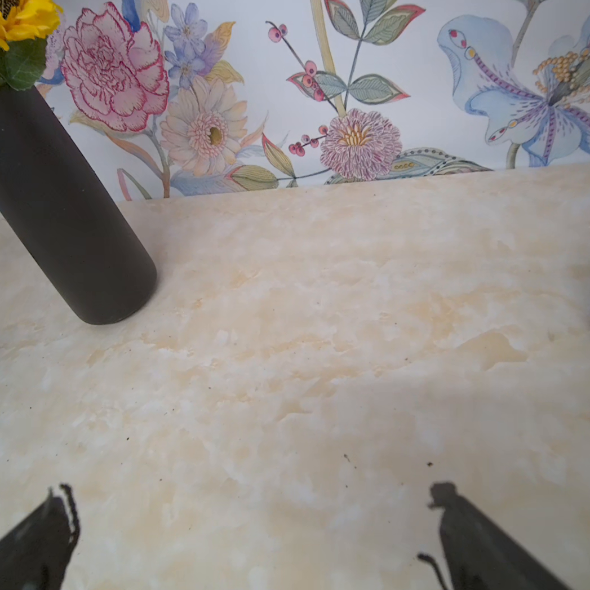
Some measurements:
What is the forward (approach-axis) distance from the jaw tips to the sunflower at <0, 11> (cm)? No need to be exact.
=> 22 centimeters ahead.
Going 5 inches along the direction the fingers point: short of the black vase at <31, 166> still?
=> yes
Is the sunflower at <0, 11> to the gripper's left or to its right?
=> Easy: left.
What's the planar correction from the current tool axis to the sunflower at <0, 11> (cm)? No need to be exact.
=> You'd move 16 centimeters to the left and 14 centimeters up.
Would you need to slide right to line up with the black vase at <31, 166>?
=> no
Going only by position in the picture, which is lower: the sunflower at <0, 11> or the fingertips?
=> In the picture, the fingertips appear lower than the sunflower at <0, 11>.
